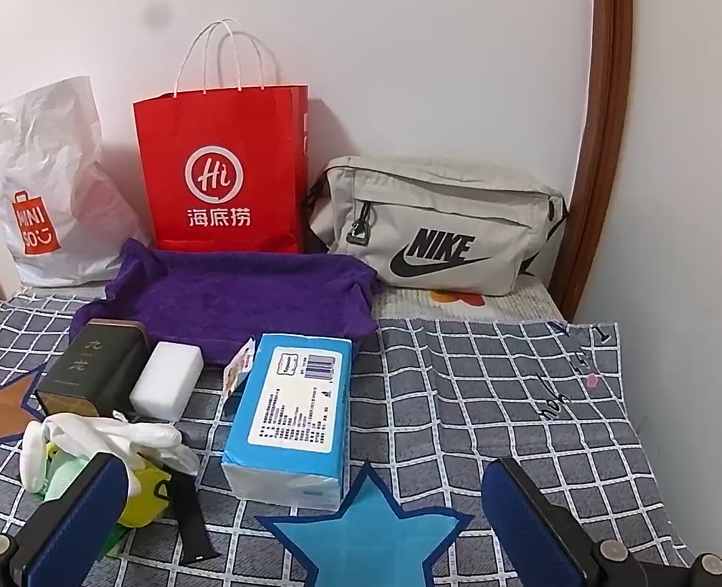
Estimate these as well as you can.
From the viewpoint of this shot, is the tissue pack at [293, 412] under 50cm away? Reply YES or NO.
YES
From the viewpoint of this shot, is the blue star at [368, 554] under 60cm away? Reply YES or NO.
YES
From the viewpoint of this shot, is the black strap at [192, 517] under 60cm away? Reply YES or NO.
YES
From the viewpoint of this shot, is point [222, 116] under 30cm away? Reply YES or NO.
NO
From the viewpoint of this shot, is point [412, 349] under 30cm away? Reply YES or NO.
NO
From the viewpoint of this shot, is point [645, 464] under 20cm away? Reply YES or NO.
NO
